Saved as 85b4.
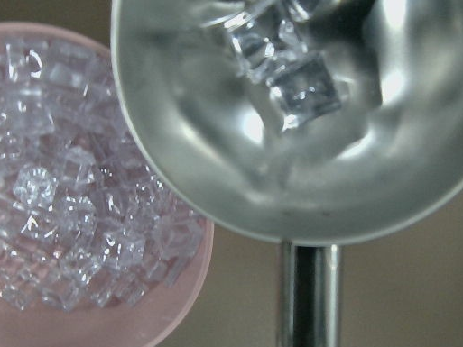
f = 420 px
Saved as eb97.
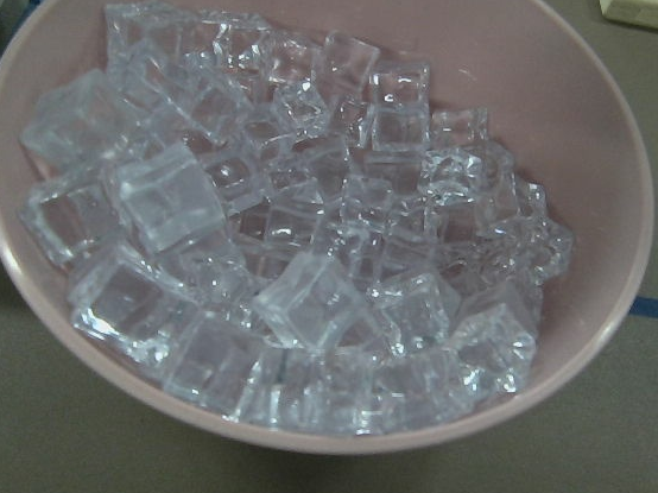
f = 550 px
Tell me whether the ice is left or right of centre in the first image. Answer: right
